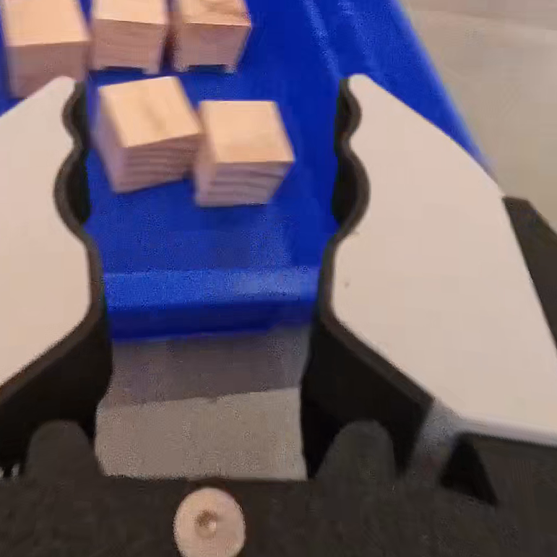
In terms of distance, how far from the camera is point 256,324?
0.26 metres

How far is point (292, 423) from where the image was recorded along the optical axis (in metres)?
0.27

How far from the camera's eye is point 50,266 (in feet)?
0.26

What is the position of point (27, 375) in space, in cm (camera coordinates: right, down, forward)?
(-2.8, 1.0, 6.8)

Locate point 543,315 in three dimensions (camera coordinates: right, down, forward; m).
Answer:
(0.032, 0.003, 0.079)

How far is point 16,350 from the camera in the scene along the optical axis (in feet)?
0.23

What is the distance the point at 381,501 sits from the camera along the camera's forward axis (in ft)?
0.19

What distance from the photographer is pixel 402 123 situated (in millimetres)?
107

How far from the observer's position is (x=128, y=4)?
0.29 meters

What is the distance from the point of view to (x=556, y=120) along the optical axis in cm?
42.6

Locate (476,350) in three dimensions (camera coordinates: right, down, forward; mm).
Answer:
(22, 7, 75)

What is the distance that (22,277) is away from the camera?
0.251 feet
